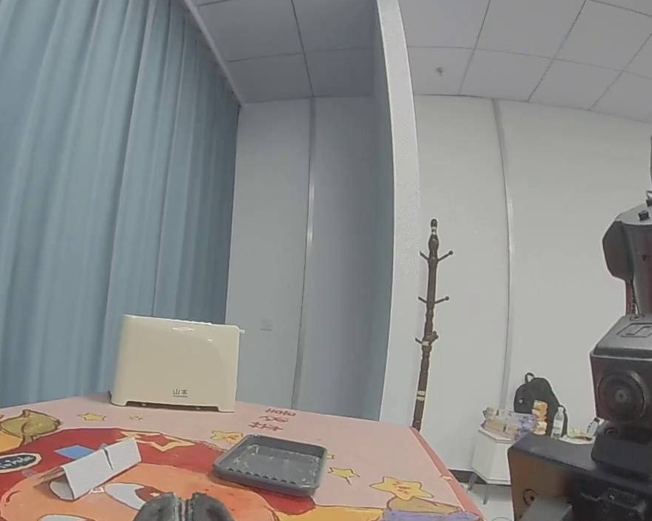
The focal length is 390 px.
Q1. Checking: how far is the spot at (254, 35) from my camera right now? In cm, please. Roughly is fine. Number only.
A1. 248

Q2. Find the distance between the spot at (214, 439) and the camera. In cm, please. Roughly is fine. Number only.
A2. 47

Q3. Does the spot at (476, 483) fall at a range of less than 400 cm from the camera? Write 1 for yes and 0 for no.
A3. 1

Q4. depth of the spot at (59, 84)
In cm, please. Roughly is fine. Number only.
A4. 103

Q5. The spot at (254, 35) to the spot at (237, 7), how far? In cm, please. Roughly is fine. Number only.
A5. 28

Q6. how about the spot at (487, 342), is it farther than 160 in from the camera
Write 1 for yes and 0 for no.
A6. 0

